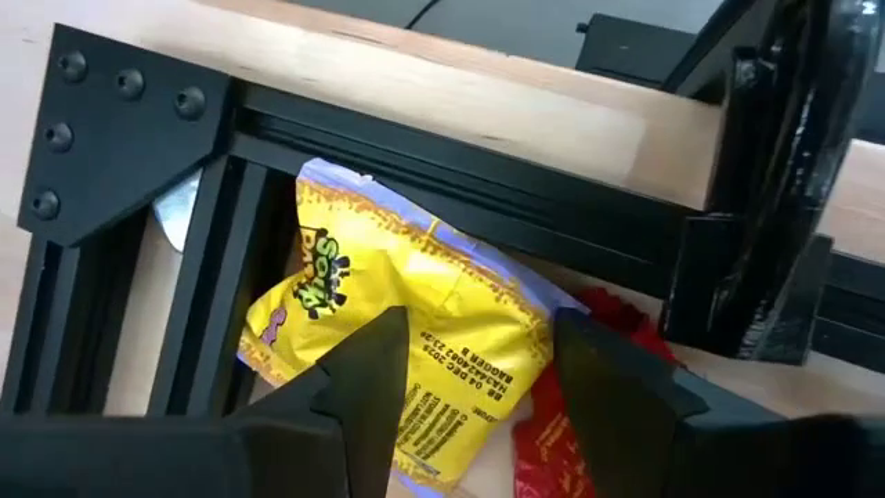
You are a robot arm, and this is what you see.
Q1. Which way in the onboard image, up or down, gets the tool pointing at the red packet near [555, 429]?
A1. Down.

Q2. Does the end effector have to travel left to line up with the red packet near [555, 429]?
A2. No.

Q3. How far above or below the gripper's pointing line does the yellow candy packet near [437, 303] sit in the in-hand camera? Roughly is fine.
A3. 1 cm up.

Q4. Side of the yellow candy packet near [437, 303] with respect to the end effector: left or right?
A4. Left.

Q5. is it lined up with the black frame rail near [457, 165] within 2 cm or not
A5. No.

